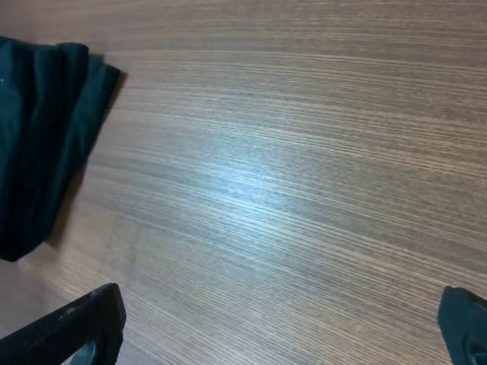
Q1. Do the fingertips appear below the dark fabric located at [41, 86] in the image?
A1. yes

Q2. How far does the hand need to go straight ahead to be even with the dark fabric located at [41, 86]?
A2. 316 mm

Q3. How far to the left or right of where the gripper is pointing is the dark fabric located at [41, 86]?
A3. left 291 mm

